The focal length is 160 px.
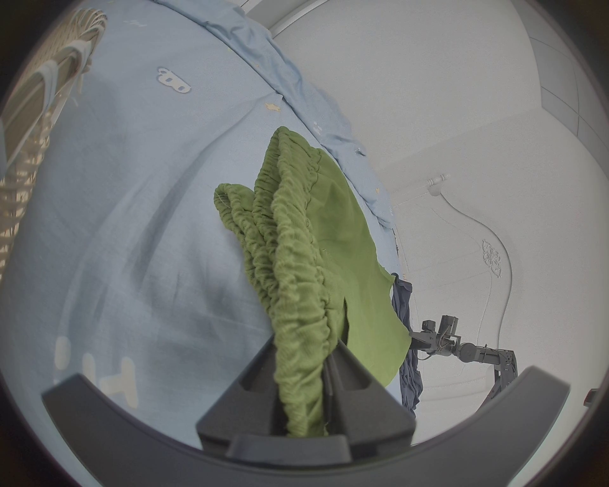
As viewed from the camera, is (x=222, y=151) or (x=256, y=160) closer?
(x=222, y=151)

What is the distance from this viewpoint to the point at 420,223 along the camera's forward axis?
0.980 m

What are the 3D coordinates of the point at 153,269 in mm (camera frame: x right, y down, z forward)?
(-84, 14, 71)

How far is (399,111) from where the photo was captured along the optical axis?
1041mm

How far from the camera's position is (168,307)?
0.072 metres

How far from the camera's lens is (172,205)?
0.293 ft

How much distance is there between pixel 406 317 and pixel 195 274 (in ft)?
2.399

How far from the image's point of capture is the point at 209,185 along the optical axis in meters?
0.117

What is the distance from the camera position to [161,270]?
0.075 m

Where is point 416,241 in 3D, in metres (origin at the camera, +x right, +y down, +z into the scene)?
(0.737, -0.012, 0.953)

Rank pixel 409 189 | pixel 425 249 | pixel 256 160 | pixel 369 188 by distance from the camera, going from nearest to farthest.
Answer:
pixel 256 160 < pixel 369 188 < pixel 425 249 < pixel 409 189

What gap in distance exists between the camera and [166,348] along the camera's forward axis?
6.2cm

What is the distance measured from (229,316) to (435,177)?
158.4 cm

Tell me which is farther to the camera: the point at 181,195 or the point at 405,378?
the point at 405,378

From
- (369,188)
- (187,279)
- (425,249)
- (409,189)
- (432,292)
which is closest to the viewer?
(187,279)

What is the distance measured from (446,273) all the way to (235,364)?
3.540 ft

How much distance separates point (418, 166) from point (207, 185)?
1.703 metres

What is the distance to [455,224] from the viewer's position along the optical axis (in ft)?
2.641

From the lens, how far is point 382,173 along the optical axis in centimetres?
152.1

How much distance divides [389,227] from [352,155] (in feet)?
1.433

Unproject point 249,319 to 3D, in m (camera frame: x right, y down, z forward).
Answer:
(-0.040, 0.056, 0.111)

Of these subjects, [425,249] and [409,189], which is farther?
[409,189]

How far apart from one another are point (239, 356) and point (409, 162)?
72.61 inches
